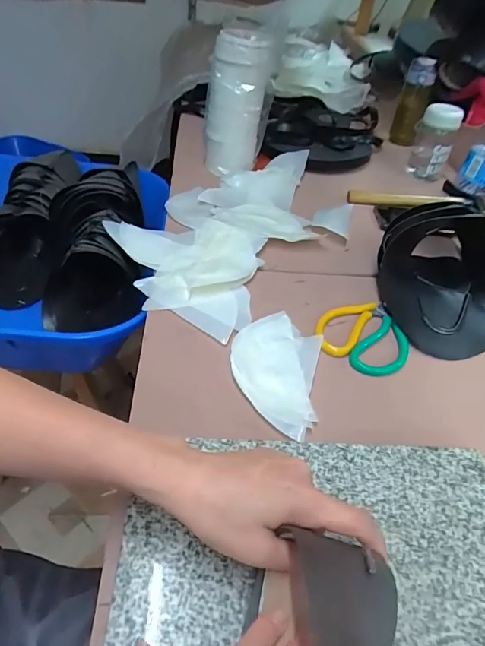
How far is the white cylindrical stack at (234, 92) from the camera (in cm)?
74.2
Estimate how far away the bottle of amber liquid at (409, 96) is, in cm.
95.0
